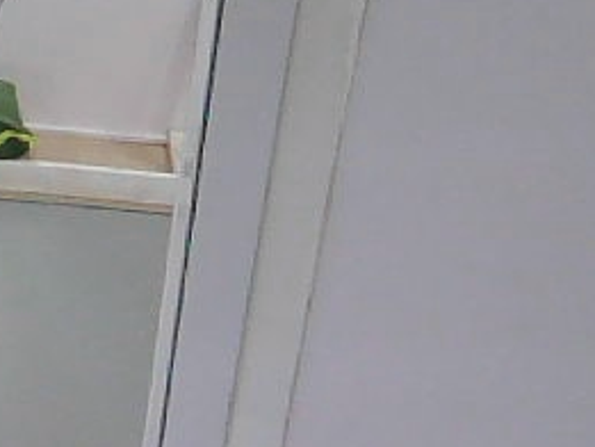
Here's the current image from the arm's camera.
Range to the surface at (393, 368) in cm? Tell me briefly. Approximately 57.6 cm.
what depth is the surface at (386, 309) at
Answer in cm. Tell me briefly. It's roughly 56.4 cm from the lens.
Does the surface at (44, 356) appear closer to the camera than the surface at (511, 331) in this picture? no
